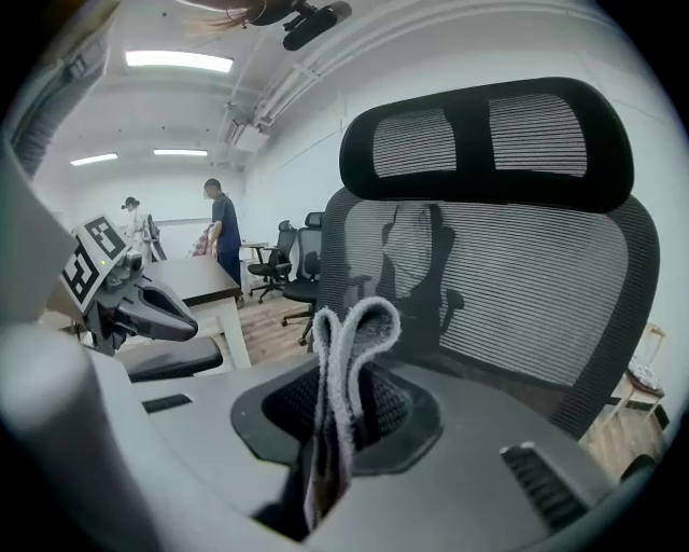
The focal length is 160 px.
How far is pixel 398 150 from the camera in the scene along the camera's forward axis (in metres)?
0.179

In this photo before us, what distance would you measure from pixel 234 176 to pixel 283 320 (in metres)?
5.493

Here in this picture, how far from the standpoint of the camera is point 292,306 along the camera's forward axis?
203.9cm

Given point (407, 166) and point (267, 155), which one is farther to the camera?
point (267, 155)

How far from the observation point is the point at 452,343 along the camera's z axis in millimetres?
154

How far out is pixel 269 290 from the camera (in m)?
2.313

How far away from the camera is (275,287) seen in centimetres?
241.6

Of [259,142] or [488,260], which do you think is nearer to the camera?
[488,260]

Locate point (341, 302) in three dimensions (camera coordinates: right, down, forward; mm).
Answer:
(-5, 52, 280)

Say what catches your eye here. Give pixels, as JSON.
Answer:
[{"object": "mesh backrest", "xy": [518, 290]}, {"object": "cloth", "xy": [348, 355]}]

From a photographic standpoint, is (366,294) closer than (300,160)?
Yes

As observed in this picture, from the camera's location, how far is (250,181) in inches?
152.10

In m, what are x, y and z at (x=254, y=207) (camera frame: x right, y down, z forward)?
(-2.349, -1.715, 3.720)

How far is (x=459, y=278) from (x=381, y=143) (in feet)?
0.670

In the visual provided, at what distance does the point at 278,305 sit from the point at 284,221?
138.3 centimetres

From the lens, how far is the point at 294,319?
172.8cm

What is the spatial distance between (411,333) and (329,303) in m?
0.155

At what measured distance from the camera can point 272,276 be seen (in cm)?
222.9
